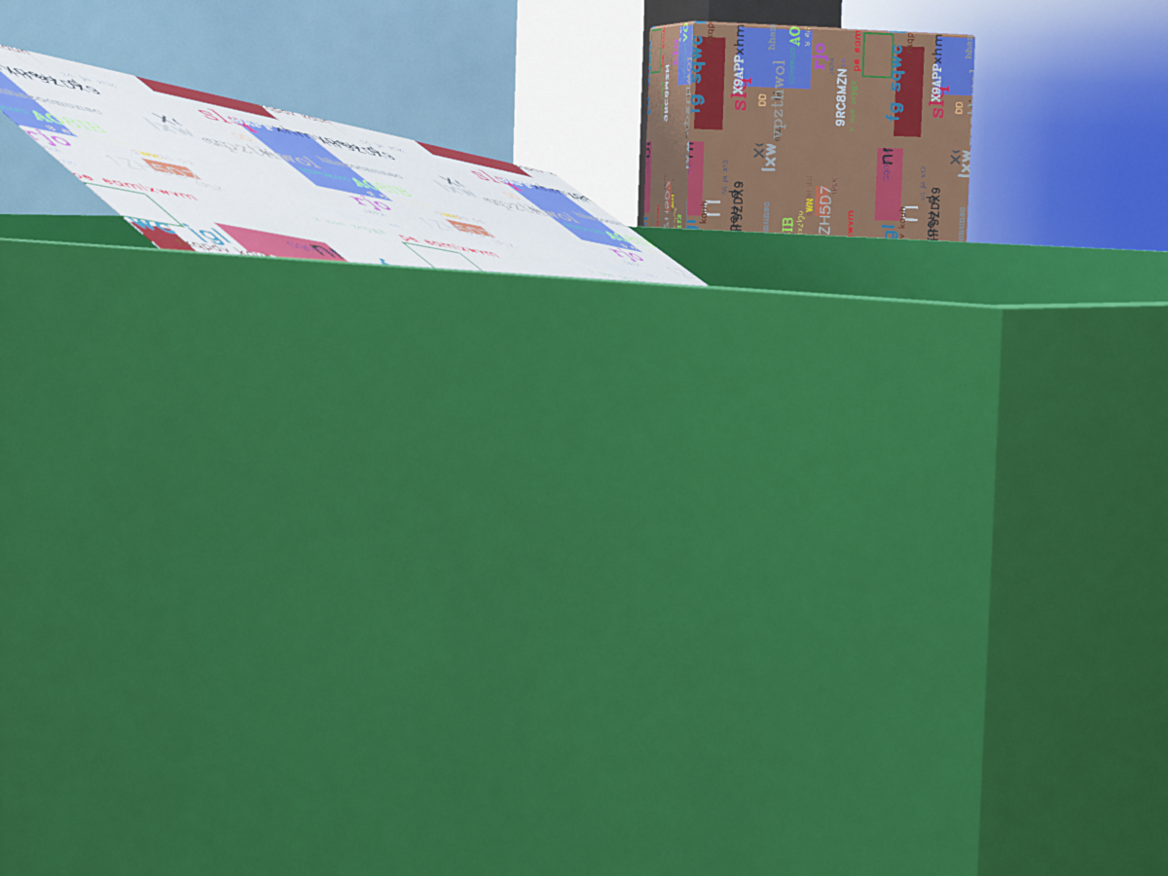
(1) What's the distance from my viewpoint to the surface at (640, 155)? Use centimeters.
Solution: 260.9 centimetres, roughly.
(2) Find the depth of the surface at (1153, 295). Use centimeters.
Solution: Its depth is about 63.4 centimetres.
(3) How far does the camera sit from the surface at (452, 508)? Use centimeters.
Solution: It's 37.1 centimetres away.
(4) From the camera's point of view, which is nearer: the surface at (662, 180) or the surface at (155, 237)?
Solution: The surface at (155, 237) is closer to the camera.
